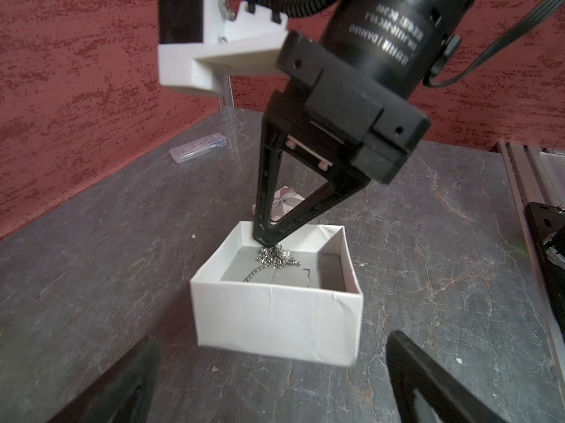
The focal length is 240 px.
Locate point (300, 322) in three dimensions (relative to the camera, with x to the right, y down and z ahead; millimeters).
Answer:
(8, 47, 109)

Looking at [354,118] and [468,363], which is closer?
[354,118]

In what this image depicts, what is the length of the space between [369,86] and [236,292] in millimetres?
98

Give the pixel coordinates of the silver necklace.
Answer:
[276,256]

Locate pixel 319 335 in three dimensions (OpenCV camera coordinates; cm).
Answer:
(1.6, 5.3, 11.0)

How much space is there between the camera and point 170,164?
0.510 metres

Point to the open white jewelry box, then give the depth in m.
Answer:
(278, 322), 0.110 m

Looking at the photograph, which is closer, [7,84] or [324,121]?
[324,121]

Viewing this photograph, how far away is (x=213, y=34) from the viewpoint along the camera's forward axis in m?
0.125

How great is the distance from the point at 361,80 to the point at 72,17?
55.8 cm

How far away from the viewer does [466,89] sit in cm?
50.7

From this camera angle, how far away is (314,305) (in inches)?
4.23

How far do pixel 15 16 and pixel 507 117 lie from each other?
876 mm

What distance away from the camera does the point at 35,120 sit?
1.258 ft

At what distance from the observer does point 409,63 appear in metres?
0.107

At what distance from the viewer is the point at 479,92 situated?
502 millimetres

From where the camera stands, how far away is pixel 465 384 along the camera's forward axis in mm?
226

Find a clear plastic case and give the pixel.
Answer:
(199, 148)

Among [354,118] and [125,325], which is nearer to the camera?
[354,118]

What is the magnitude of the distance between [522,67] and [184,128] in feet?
2.479
